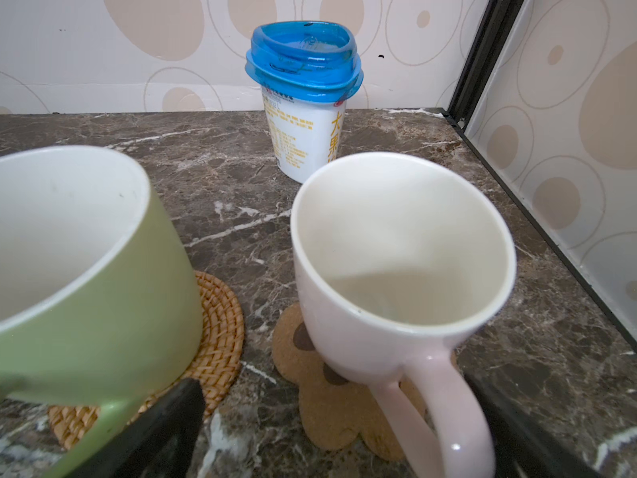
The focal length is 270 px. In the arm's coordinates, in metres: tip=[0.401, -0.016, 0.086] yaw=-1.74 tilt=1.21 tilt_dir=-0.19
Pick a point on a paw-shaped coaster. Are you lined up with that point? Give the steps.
Paw-shaped coaster: at (341, 414)
Going straight down, the gripper lands at: (325, 430)
Offset right in the picture ≈ 0.009 m
Offset up in the picture ≈ 0.007 m
Picture right, in the arm's axes = (cos(yaw), sin(yaw)) = (cos(-1.74), sin(-1.74)) = (-0.168, -0.986)
Picture up, in the arm's axes = (-sin(yaw), cos(yaw)) = (0.986, -0.168)
Move = offset right * picture right + offset up * picture up = 0.009 * (-0.168, -0.986) + 0.007 * (0.986, -0.168) = (0.005, -0.010) m
Goal = tip + move = (0.401, -0.016) + (0.005, -0.010) = (0.406, -0.026) m
Distance to move = sqrt(0.005^2 + (-0.010)^2) = 0.011 m
Lined up (within 0.02 m)? 0.011 < 0.02, so yes
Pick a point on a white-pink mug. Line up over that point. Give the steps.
White-pink mug: at (405, 251)
Going straight down, the gripper lands at: (325, 430)
Offset right in the picture ≈ 0.041 m
Offset up in the picture ≈ 0.069 m
Picture right, in the arm's axes = (cos(yaw), sin(yaw)) = (cos(-1.74), sin(-1.74)) = (-0.168, -0.986)
Picture up, in the arm's axes = (-sin(yaw), cos(yaw)) = (0.986, -0.168)
Move = offset right * picture right + offset up * picture up = 0.041 * (-0.168, -0.986) + 0.069 * (0.986, -0.168) = (0.061, -0.052) m
Goal = tip + move = (0.401, -0.016) + (0.061, -0.052) = (0.462, -0.068) m
Distance to move = sqrt(0.061^2 + (-0.052)^2) = 0.080 m
Lined up already (within 0.02 m)? 0.080 >= 0.02, so no
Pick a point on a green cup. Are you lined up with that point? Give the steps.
Green cup: at (76, 314)
Going straight down, the gripper lands at: (325, 430)
Offset right in the picture ≈ -0.077 m
Offset up in the picture ≈ 0.009 m
Picture right, in the arm's axes = (cos(yaw), sin(yaw)) = (cos(-1.74), sin(-1.74)) = (-0.168, -0.986)
Picture up, in the arm's axes = (-sin(yaw), cos(yaw)) = (0.986, -0.168)
Move = offset right * picture right + offset up * picture up = -0.077 * (-0.168, -0.986) + 0.009 * (0.986, -0.168) = (0.022, 0.074) m
Goal = tip + move = (0.401, -0.016) + (0.022, 0.074) = (0.423, 0.058) m
Distance to move = sqrt(0.022^2 + 0.074^2) = 0.077 m
Lined up (within 0.02 m)? 0.077 >= 0.02, so no
